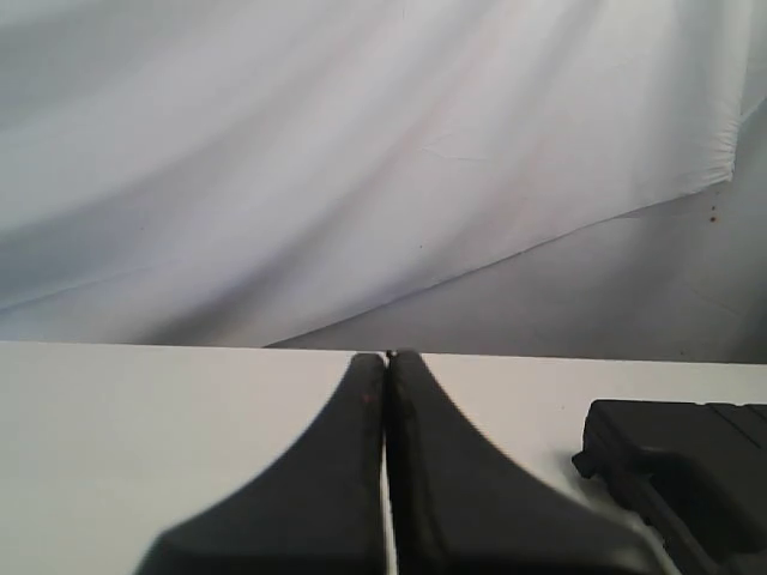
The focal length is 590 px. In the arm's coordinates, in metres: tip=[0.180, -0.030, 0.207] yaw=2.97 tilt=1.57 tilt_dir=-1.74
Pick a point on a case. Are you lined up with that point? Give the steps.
Case: pixel (684, 468)
Spot straight below the gripper: below the image
Error right in the image: about 0.251 m
Error up in the image: about 0.268 m
Image right, in the arm's axes = (cos(yaw), sin(yaw)) = (cos(2.97), sin(2.97)) = (-0.985, 0.171)
Image up, in the arm's axes = (-sin(yaw), cos(yaw)) = (-0.171, -0.985)
Move = error right * image right + error up * image up = 0.251 * (-0.985, 0.171) + 0.268 * (-0.171, -0.985) = (-0.293, -0.221) m
Goal = tip + move = (0.180, -0.030) + (-0.293, -0.221) = (-0.113, -0.251) m
Distance to move = sqrt((-0.293)^2 + (-0.221)^2) = 0.367 m
Lined up (within 0.02 m)? 0.367 >= 0.02, so no
